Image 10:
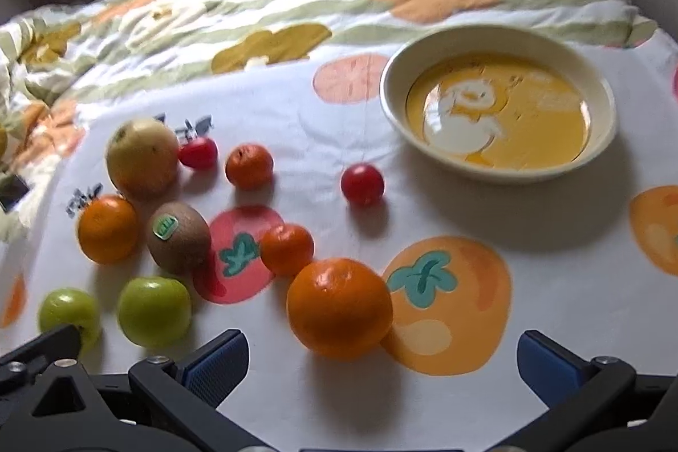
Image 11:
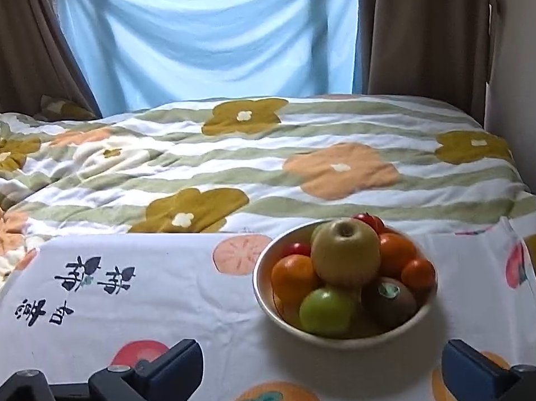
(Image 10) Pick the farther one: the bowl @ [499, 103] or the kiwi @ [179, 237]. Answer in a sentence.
Given the bowl @ [499, 103] and the kiwi @ [179, 237], the farther one from the lens is the bowl.
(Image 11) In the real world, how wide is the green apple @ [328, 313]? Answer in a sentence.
The breadth of the green apple @ [328, 313] is about 53mm.
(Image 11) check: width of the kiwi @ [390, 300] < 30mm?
no
